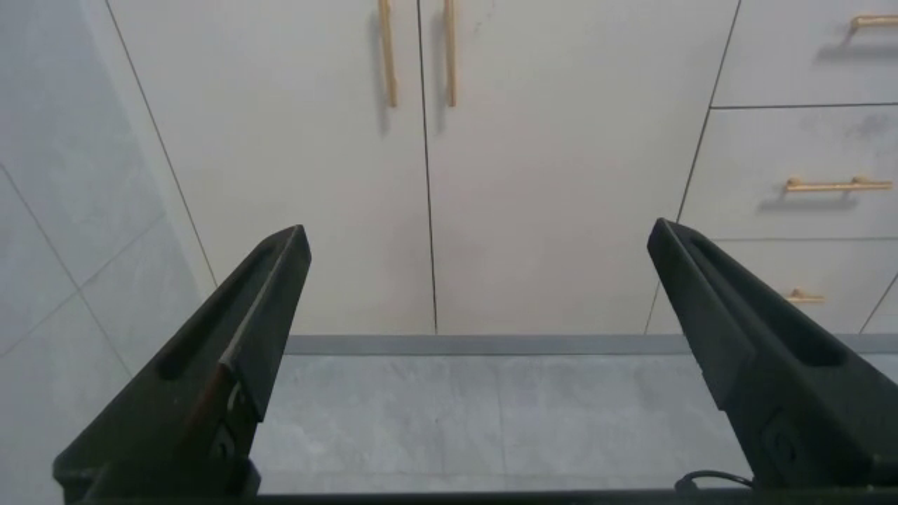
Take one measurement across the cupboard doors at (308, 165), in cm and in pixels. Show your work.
Actual size ≈ 39.0 cm
Endpoints: (176, 171), (424, 160)
Size in the image = √((424 − 176)² + (171 − 160)²) = 248 px
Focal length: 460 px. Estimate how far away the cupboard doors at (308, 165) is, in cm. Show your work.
Distance = focal length × actual size ÷ size in the image = 460 × 39.0 ÷ 248 = 72.3 cm
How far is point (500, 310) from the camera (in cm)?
89.4
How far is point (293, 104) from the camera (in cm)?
66.0
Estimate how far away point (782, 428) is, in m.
0.076
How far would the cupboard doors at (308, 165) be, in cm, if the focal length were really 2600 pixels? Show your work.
Distance = focal length × actual size ÷ size in the image = 2600 × 39.0 ÷ 248 = 408.9 cm
